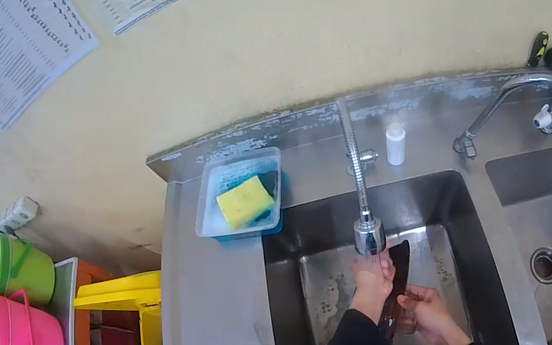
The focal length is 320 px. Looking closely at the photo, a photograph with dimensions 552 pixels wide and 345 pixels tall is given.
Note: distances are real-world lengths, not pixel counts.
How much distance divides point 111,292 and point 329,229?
2.342 ft

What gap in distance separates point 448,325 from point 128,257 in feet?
4.149

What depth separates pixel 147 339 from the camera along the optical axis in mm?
999

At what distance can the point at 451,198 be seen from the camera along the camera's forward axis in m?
0.684

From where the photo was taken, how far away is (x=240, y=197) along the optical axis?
67.1cm

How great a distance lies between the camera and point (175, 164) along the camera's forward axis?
78.3 cm

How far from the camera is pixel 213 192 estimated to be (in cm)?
72.9

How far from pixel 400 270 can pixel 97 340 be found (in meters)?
1.418

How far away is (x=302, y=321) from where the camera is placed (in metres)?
0.809

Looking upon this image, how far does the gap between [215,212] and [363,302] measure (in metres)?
0.387

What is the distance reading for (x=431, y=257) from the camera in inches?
31.68

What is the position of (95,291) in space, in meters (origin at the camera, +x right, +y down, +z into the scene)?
(-0.511, 0.289, 0.724)

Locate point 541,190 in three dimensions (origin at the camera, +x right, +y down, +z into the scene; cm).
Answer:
(80.9, 2.4, 73.2)

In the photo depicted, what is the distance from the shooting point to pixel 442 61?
58.8 cm

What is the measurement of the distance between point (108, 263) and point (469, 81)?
150.3 centimetres

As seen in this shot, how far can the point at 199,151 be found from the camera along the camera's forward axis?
74.9 centimetres

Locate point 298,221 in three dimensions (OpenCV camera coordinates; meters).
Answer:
(0.064, 0.141, 0.906)

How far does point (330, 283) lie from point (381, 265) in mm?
439
